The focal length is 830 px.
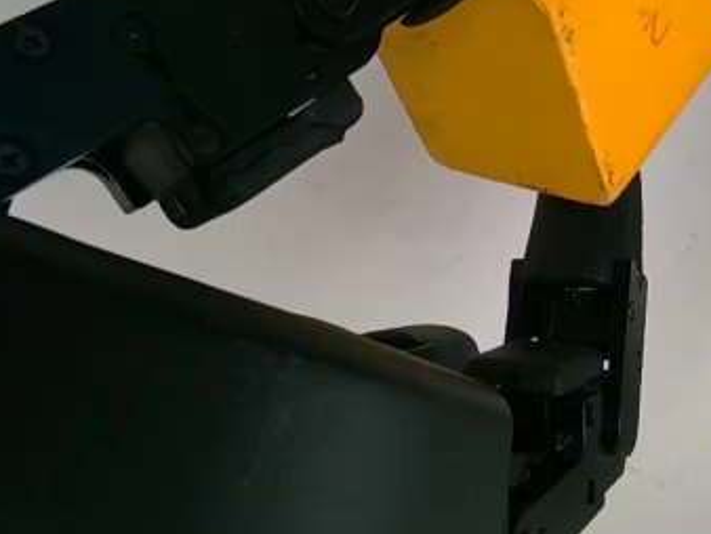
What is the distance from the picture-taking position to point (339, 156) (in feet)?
1.053

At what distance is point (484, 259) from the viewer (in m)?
0.379

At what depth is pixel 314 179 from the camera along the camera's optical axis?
0.326 metres

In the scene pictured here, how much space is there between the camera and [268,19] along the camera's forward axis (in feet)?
0.280

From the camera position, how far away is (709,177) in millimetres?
371

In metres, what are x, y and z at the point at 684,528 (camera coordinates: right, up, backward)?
(0.259, -0.206, -0.644)

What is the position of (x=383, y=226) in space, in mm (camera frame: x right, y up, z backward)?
(13, 18, -351)

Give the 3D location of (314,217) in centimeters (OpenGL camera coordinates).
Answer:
(-1.6, 2.1, -34.0)

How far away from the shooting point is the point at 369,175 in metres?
0.330

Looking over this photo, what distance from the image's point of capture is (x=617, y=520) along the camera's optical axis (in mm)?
606

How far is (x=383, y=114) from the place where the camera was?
311 millimetres

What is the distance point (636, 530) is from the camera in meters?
0.626

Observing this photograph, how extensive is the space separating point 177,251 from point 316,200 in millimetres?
58
